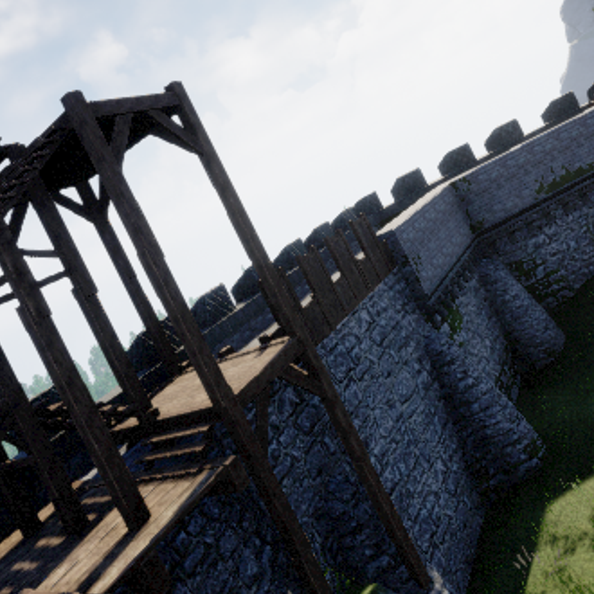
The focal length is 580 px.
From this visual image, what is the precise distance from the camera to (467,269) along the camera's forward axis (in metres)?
26.4

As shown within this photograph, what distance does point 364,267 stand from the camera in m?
18.7

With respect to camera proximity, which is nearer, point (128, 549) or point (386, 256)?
point (128, 549)

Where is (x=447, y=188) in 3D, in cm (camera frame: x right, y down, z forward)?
(628, -480, 2641)

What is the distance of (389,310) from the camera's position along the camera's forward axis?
19221 millimetres

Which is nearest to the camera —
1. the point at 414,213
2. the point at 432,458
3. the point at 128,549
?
the point at 128,549

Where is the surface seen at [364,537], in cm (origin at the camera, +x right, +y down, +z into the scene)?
(133, 520, 1334)

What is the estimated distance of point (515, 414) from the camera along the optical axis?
67.6 ft

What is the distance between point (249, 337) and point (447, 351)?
664cm

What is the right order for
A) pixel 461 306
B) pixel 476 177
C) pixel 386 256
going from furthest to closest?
pixel 476 177
pixel 461 306
pixel 386 256

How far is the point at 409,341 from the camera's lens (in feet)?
64.5

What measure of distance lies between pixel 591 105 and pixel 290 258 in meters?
18.9

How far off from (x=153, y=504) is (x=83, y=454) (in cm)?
439

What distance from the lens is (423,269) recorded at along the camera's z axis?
2132 centimetres

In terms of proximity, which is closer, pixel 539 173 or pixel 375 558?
pixel 375 558

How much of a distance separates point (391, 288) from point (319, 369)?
7861 mm

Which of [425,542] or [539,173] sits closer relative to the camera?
[425,542]

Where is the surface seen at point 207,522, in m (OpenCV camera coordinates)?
(-1.49, 3.62, 9.37)

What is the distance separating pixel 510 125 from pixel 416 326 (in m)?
17.4

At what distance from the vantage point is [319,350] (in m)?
15.2

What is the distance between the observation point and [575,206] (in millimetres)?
29233

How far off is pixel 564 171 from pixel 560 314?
21.2 ft

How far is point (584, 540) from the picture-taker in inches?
637
